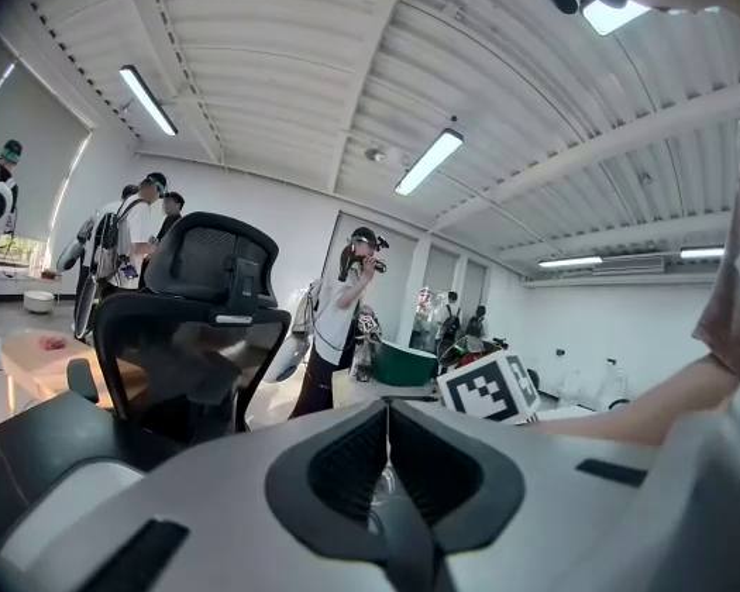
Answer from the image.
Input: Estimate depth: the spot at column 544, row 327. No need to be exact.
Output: 3.8 metres
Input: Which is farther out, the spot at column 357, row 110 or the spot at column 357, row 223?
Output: the spot at column 357, row 223
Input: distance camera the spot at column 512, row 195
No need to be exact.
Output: 2.0 metres
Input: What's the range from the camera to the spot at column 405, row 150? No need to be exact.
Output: 2.1 metres
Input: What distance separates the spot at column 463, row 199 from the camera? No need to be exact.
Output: 2.7 metres
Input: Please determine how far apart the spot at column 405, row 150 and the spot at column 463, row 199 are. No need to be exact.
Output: 1.2 metres
